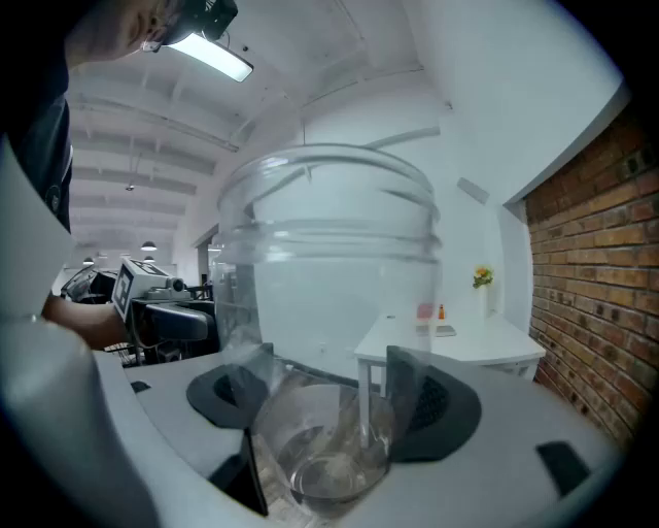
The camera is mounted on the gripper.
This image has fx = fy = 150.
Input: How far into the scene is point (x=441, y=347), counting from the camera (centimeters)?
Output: 53.5
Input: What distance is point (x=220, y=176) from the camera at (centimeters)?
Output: 251.8
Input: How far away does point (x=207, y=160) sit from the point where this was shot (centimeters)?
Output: 256.2
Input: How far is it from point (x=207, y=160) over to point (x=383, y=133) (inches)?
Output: 147.6
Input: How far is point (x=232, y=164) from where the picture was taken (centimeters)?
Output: 228.3
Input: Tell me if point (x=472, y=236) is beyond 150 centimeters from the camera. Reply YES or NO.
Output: NO
